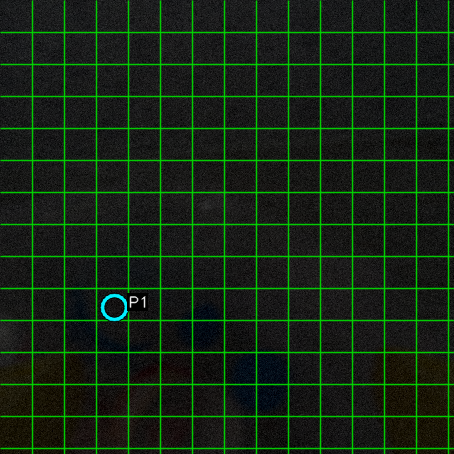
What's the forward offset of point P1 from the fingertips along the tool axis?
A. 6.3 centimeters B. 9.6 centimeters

B.

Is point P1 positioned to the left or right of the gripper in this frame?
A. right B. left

B.

